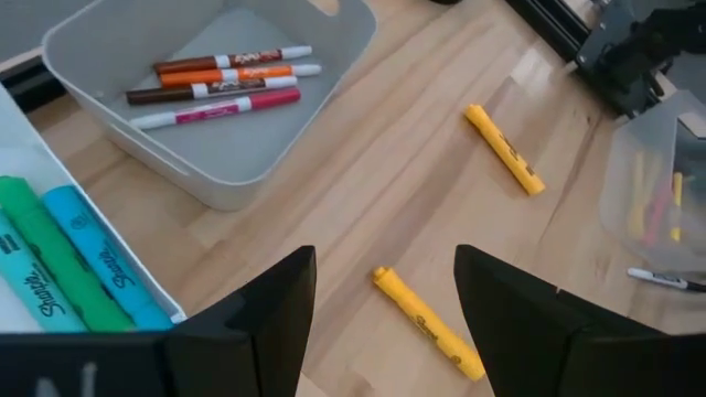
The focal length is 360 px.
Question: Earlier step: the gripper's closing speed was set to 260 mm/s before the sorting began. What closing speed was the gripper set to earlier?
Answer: The gripper's closing speed was set to 260 mm/s.

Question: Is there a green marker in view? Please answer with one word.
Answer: Yes

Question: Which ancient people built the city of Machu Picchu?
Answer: Machu Picchu was built by the Inca in the 15th century.

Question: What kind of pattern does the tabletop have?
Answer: Streaky wood grain

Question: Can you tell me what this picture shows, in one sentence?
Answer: A black gripper is over a wooden table with two yellow markers lying on it, surrounded by bins that hold other markers.

Question: Determine whether the grey bin at (343, 44) is located at a distance greater than 8 inches from the camera.
Answer: Yes

